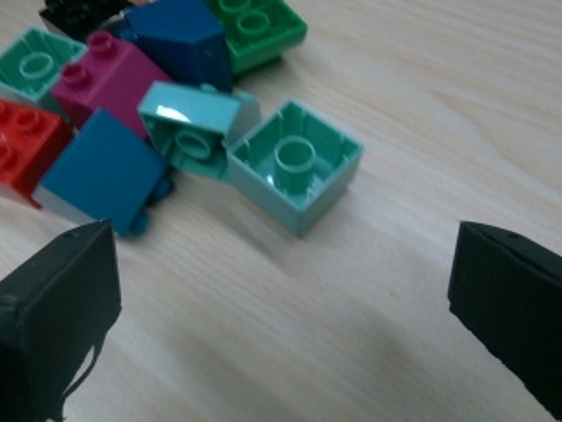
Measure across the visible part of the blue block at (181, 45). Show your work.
Actual span ≈ 3.3 cm
Endpoints: (139, 45), (225, 45)
Span in pixels = 225 - 139 = 86 px
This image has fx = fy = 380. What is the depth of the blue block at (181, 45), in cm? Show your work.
Depth = focal length · actual span / span in pixels = 380 · 3.3 / 86 = 14.6 cm
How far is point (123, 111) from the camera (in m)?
0.137
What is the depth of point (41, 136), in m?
0.138
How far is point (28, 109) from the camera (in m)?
0.139
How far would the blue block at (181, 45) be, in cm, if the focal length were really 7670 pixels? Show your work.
Depth = focal length · actual span / span in pixels = 7670 · 3.3 / 86 = 294.3 cm
